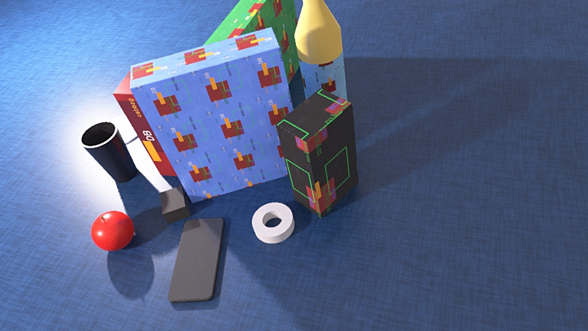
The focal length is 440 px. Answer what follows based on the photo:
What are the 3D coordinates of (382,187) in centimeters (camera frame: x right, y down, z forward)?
(14.6, 3.6, 72.4)

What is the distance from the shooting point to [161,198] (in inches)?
29.43

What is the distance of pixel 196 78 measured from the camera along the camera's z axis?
0.59 metres

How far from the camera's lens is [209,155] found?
2.288 ft

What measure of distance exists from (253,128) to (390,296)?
314 mm

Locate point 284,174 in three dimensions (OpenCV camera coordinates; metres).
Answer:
(-0.017, 0.015, 0.770)

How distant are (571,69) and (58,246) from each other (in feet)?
3.23

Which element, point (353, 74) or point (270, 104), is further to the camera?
point (353, 74)

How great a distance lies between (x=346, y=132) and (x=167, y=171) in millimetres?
357

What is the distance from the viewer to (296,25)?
930mm

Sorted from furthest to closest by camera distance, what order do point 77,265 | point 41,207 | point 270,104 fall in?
1. point 41,207
2. point 77,265
3. point 270,104

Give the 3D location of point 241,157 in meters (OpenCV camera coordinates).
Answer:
(-0.086, -0.013, 0.716)

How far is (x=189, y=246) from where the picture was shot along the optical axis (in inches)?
27.44

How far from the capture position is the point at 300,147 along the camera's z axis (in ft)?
1.96

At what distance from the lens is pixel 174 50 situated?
111.5 cm

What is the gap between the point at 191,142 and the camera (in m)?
0.67

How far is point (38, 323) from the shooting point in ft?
2.16

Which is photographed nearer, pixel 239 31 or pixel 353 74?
pixel 239 31

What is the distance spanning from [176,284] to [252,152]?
23.3 cm

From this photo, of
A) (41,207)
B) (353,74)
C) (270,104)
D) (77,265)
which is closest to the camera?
(270,104)

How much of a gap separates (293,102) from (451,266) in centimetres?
45.4

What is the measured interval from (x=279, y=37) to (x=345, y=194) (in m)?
0.35
